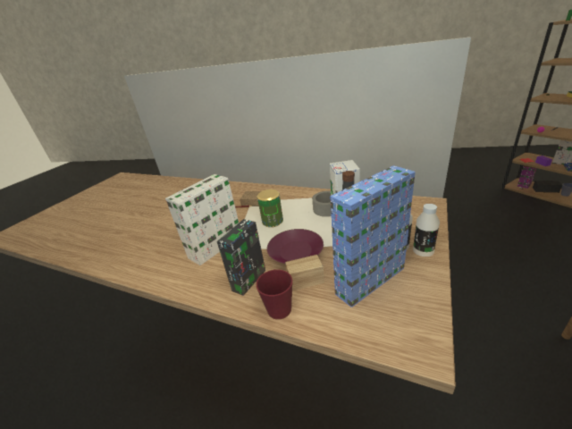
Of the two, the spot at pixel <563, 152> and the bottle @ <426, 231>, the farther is the spot at pixel <563, 152>.
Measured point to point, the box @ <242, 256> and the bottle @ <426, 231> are 46.1 centimetres apart.
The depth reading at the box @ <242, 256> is 69.5 centimetres.
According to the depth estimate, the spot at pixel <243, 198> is 111.4 centimetres from the camera.
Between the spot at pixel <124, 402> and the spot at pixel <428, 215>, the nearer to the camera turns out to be the spot at pixel <428, 215>.
